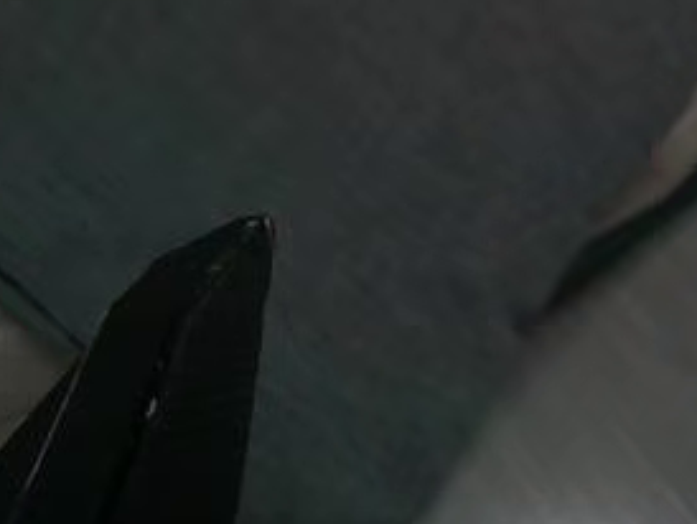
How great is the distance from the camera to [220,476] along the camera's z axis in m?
0.098

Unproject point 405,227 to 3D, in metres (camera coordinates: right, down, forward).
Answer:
(0.017, -0.010, 0.302)

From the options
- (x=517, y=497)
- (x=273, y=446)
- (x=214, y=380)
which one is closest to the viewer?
(x=214, y=380)

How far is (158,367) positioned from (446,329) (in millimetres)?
224

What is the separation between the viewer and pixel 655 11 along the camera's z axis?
12.88 inches

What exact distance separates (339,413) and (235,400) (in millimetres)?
198

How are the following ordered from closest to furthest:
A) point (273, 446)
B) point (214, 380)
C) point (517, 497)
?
point (214, 380) → point (273, 446) → point (517, 497)

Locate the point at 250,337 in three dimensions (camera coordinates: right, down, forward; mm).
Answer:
(-10, 7, 113)

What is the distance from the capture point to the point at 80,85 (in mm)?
309

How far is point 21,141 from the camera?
311 mm

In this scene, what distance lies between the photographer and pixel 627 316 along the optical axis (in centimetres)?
84.5

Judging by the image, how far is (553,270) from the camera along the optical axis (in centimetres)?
32.6

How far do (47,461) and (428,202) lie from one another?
22.9cm

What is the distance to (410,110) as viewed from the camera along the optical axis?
1.007 feet

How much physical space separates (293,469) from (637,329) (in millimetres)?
594

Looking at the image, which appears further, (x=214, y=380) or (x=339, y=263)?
(x=339, y=263)

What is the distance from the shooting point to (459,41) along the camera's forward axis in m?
0.312

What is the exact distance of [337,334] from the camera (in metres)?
0.299

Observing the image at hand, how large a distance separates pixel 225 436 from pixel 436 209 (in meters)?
0.209

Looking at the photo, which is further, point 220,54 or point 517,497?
point 517,497

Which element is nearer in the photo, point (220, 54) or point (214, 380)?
point (214, 380)

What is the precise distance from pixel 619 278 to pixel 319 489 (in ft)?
1.969

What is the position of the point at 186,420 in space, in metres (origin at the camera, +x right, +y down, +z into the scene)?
(-0.013, 0.013, 0.090)
